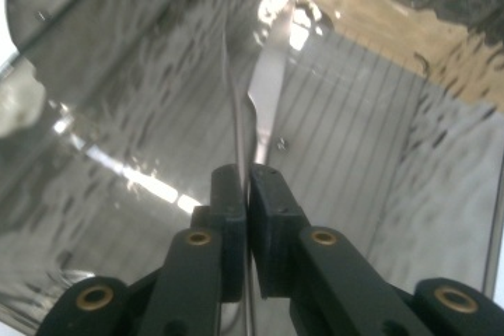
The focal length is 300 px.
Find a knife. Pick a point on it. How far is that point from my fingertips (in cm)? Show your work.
Where the fingertips would meet: pixel (240, 191), depth ≈ 11.2 cm
Knife: pixel (269, 67), depth ≈ 21.0 cm
Forward = object depth − fingertip depth = 21.0 − 11.2 = 9.8 cm
Right of the fingertips ≈ 2.8 cm
Down from the fingertips ≈ -7.9 cm
Distance = √(forward² + right² + down²) = √(9.8² + 2.8² + (-7.9)²) = 12.9 cm
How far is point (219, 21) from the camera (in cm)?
20.8
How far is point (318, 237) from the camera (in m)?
0.07
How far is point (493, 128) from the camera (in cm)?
13.6
